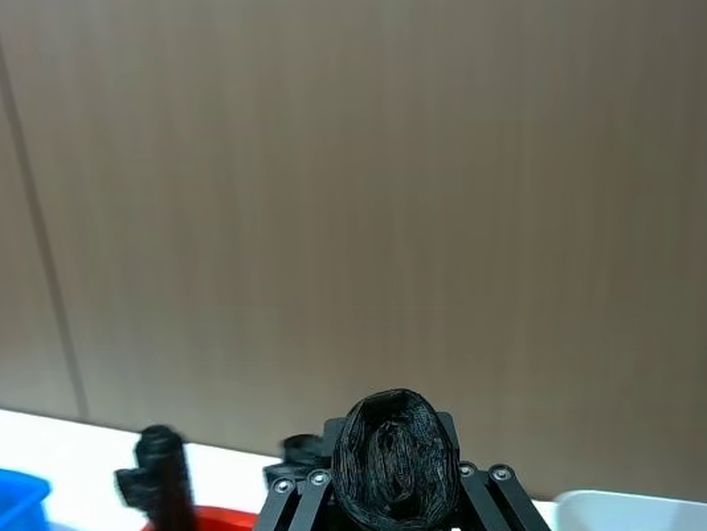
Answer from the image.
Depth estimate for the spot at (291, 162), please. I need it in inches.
approx. 20.2 in
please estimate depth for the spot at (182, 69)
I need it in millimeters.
approx. 523 mm
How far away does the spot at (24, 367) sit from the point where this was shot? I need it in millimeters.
approx. 729 mm
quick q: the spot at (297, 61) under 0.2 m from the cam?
no
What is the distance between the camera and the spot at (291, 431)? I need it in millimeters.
approx. 612 mm
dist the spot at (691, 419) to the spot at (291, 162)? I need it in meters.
approx. 0.442 m
